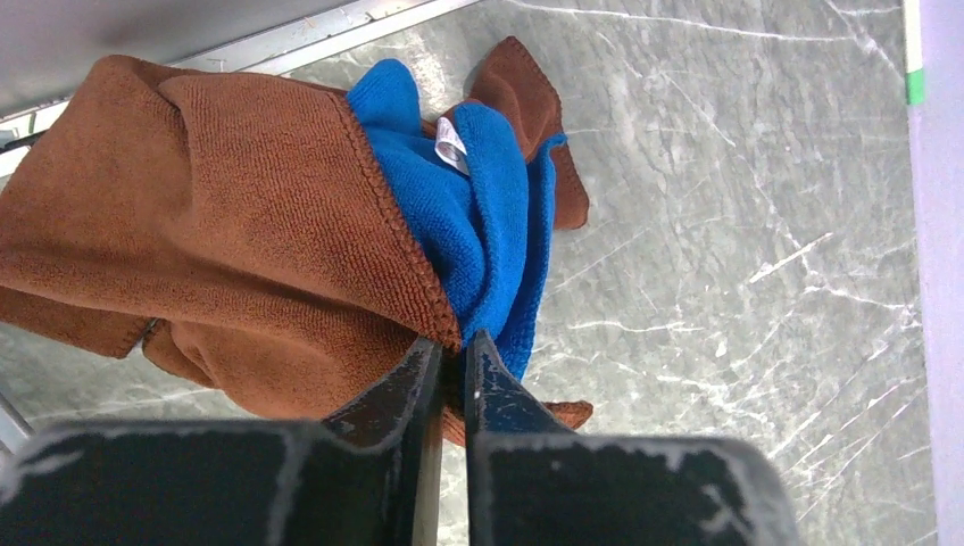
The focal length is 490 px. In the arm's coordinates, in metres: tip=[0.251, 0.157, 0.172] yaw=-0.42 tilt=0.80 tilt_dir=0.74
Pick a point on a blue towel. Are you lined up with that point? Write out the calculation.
Blue towel: pixel (476, 215)
Spot straight below the gripper: (369, 261)
Offset right in the picture ≈ 0.018 m
Offset up in the picture ≈ 0.034 m
Picture right, in the arm's axes = (cos(yaw), sin(yaw)) = (cos(-0.42), sin(-0.42)) = (0.913, -0.408)
Picture up, in the arm's axes = (-sin(yaw), cos(yaw)) = (0.408, 0.913)
Move = offset right × picture right + offset up × picture up = 0.018 × (0.913, -0.408) + 0.034 × (0.408, 0.913) = (0.030, 0.024) m
Target = tip + move = (0.251, 0.157) + (0.030, 0.024) = (0.281, 0.181) m
Distance to move = √(0.030² + 0.024²) = 0.038 m
Lined up (within 0.02 m)? 0.038 ≥ 0.02, so no
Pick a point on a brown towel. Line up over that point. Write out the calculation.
Brown towel: pixel (202, 215)
Spot straight below the gripper: (369, 261)
Offset right in the picture ≈ -0.074 m
Offset up in the picture ≈ 0.034 m
Picture right, in the arm's axes = (cos(yaw), sin(yaw)) = (cos(-0.42), sin(-0.42)) = (0.913, -0.408)
Picture up, in the arm's axes = (-sin(yaw), cos(yaw)) = (0.408, 0.913)
Move = offset right × picture right + offset up × picture up = -0.074 × (0.913, -0.408) + 0.034 × (0.408, 0.913) = (-0.054, 0.061) m
Target = tip + move = (0.251, 0.157) + (-0.054, 0.061) = (0.197, 0.218) m
Distance to move = √((-0.054)² + 0.061²) = 0.081 m
Lined up to begin with (within 0.02 m)? 0.081 ≥ 0.02, so no
